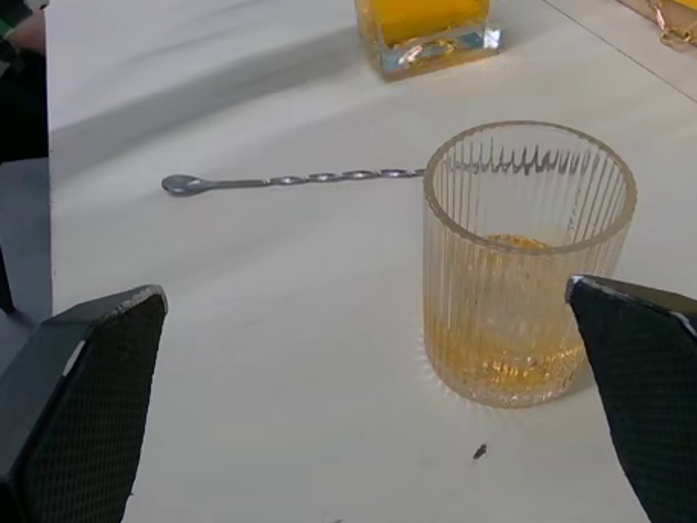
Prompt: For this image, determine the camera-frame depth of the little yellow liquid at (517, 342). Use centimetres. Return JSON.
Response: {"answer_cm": 22.0}

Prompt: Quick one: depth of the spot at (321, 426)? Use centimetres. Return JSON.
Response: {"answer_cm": 24.8}

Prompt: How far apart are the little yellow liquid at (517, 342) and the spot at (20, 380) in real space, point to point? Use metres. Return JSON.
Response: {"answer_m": 0.184}

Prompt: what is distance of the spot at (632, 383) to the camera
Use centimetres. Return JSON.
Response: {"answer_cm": 8.8}

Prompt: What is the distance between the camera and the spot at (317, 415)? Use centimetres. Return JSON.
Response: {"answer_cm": 25.1}

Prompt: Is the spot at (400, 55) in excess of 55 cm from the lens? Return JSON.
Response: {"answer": false}

